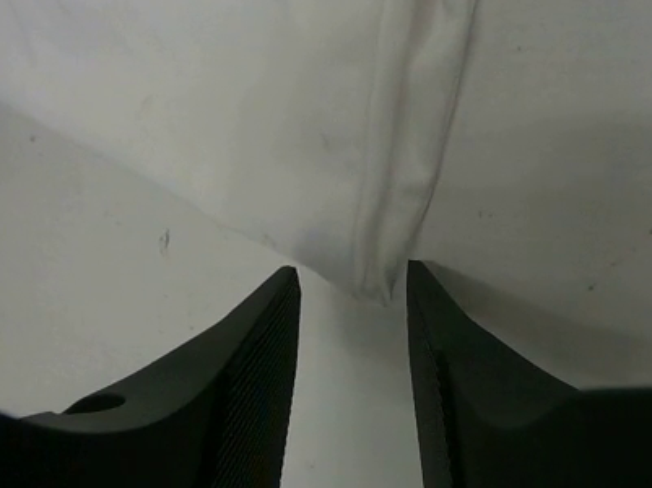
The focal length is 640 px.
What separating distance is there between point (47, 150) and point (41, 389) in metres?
0.109

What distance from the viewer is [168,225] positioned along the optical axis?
208mm

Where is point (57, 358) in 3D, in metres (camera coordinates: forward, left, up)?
(0.276, 0.110, -0.047)

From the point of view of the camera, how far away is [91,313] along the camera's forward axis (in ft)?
0.820

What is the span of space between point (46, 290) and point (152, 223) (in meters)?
0.085

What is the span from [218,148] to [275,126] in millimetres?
24

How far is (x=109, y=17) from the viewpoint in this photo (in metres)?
0.208

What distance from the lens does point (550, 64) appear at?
0.120 metres

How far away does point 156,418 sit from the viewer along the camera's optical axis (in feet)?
0.226

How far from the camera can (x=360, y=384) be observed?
170 millimetres

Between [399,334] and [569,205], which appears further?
[399,334]

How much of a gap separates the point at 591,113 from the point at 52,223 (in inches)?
8.27

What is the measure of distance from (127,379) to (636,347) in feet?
0.302

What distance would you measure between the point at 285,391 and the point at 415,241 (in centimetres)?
5.0

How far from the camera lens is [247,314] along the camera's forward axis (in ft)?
0.375

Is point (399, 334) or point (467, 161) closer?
point (467, 161)

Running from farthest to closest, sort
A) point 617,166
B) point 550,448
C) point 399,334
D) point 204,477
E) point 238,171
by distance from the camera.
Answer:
point 238,171 → point 399,334 → point 617,166 → point 204,477 → point 550,448

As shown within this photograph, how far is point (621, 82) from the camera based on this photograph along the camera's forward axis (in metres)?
0.112

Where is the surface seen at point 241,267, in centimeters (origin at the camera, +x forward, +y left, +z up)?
(19.0, 2.4, -0.7)

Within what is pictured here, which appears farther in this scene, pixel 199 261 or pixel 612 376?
pixel 199 261

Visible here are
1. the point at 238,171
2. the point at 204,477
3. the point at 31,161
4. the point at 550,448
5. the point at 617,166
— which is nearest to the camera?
the point at 550,448

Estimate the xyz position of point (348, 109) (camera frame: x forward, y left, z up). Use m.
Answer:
(0.153, -0.006, 0.033)

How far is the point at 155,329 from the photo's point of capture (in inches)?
8.83
